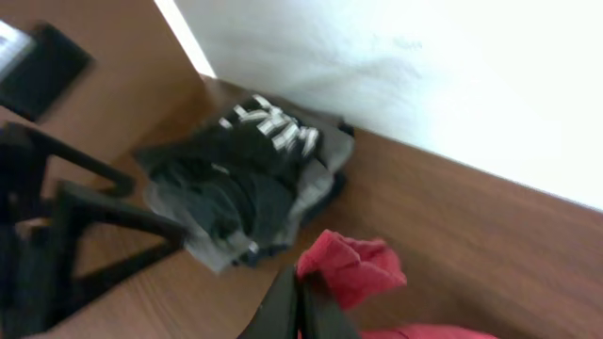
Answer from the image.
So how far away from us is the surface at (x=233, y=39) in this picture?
Approx. 58.3 centimetres.
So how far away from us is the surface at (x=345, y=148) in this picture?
Approx. 44.2 centimetres.
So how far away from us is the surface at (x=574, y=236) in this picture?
Approx. 33.8 centimetres.
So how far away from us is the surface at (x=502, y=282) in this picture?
Approx. 33.0 centimetres.
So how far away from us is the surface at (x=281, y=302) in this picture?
Approx. 6.8 centimetres.
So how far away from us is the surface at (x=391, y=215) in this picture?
Approx. 41.4 centimetres.
